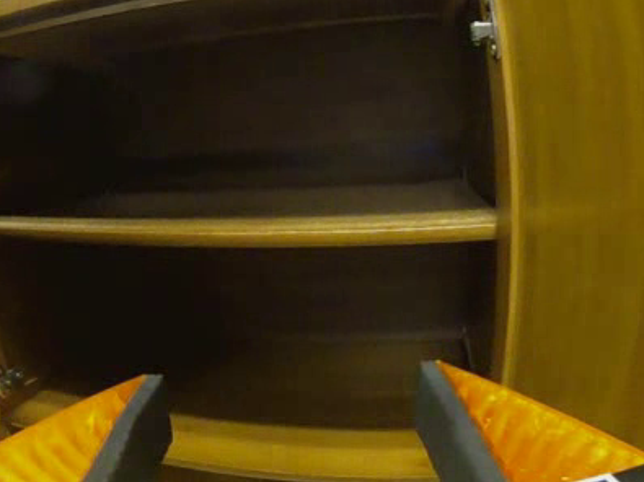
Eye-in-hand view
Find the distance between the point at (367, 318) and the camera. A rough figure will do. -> Around 80 cm.
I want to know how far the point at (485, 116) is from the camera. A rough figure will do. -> Around 43 cm.
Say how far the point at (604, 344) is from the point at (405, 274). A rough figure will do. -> Around 57 cm.
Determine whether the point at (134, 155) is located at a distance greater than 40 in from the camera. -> No.
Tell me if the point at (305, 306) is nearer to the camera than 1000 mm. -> Yes.
